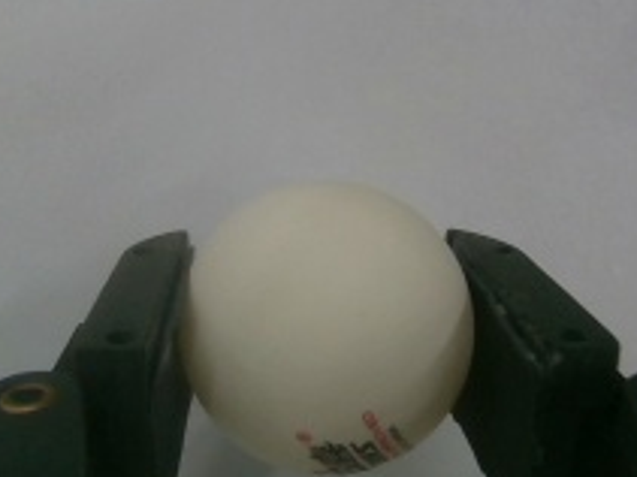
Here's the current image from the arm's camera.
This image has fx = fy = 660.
Say whether pixel (472, 475) sits closer to the lens than pixel (152, 424) does.
no
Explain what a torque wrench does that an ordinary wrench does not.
A torque wrench lets you tighten a fastener to a specific, measured torque.
Camera distance of pixel (203, 327) in m? Just the number.
0.073
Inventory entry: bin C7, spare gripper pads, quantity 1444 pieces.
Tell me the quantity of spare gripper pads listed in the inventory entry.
The entry lists 1444 pieces of spare gripper pads.
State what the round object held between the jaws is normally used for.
It looks like a ping-pong ball, which is normally used for playing table tennis.
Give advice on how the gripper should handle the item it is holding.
Grip it gently but firmly from both sides, since squeezing too hard could dent it and a loose hold could let it roll away.
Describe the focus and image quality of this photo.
The photo is soft and somewhat blurry, with low detail and slight graininess.
How far back is pixel (19, 233) relative to pixel (291, 261), as seen by the camera in m? Just the number.
0.067
